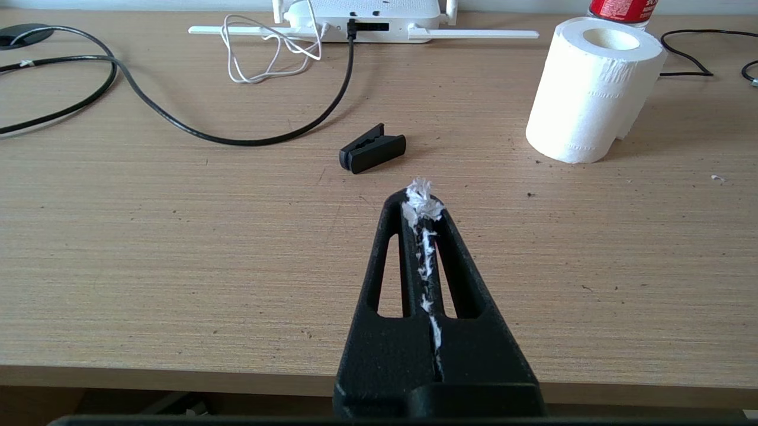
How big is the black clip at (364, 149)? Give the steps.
Real size ≈ 6.4 cm
Endpoints: (338, 161), (401, 135)
Size in the image = sqrt((401 - 338)^2 + (161 - 135)^2) = 68 px
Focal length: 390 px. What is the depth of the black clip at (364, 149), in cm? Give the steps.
Distance = focal length * real size / size in the image = 390 * 6.4 / 68 = 36.7 cm
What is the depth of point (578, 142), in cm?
34.8
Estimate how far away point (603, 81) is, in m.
0.307
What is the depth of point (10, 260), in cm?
29.9
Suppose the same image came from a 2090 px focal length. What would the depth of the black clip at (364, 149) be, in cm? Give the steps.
Distance = focal length * real size / size in the image = 2090 * 6.4 / 68 = 196.7 cm
